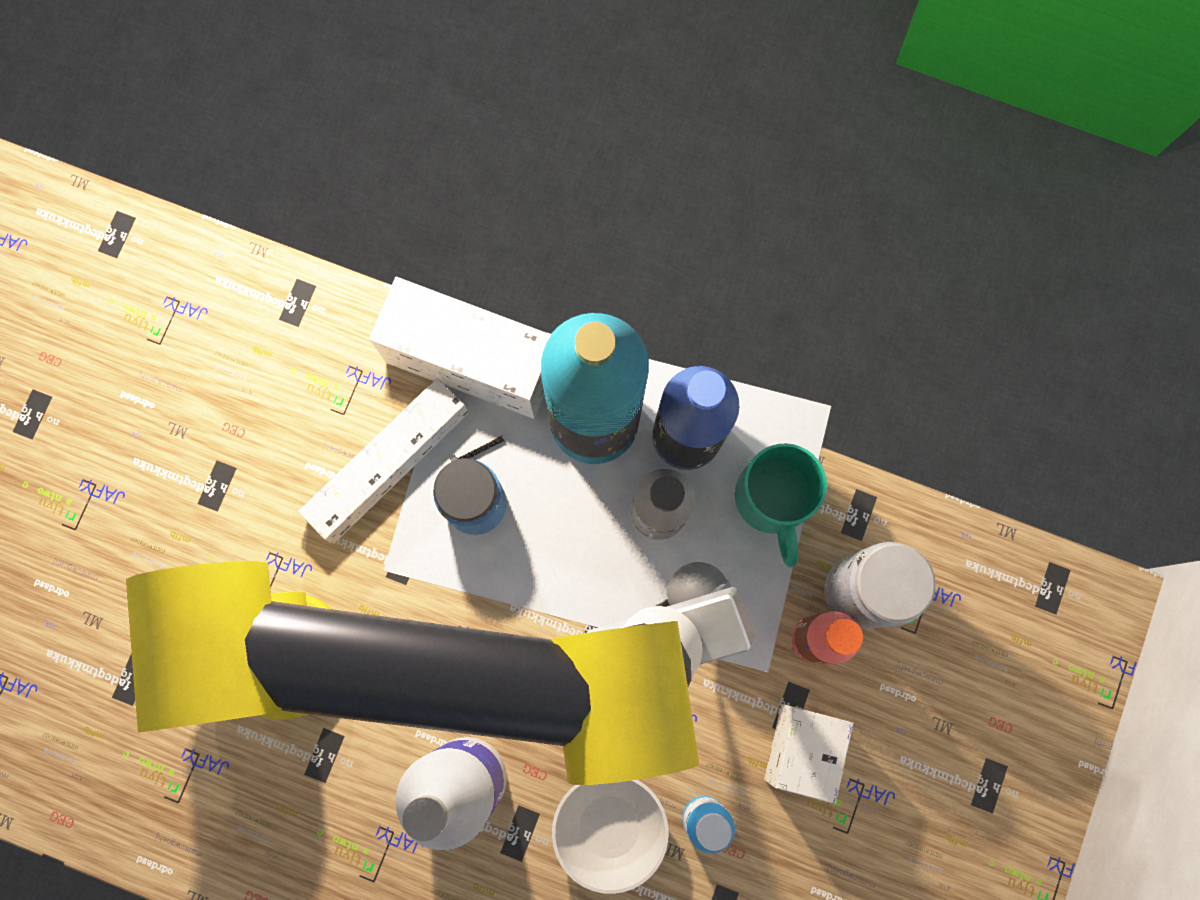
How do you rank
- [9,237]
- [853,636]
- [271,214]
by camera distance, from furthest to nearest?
[271,214], [9,237], [853,636]

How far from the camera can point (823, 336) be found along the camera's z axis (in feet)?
7.08

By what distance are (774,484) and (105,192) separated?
74.0 centimetres

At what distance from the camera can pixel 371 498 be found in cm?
118.4

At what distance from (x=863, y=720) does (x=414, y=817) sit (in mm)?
491

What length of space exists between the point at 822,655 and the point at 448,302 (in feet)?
1.53

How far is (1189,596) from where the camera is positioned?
1.14 m

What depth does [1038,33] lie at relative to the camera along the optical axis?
78.69 inches

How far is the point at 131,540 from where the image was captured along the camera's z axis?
3.959 feet

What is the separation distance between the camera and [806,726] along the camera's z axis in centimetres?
110.3

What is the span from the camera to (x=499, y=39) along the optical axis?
88.47 inches

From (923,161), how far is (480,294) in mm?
824

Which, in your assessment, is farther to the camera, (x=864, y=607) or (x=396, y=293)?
(x=396, y=293)

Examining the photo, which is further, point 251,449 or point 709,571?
point 251,449

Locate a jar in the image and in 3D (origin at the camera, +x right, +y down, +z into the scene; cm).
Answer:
(881, 585), at (24.1, 11.6, 106.0)

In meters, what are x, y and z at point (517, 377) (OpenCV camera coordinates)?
(-0.076, -0.067, 1.139)

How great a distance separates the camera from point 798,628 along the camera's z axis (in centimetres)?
116.9

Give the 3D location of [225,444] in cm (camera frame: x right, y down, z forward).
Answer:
(-36.9, -0.5, 122.3)
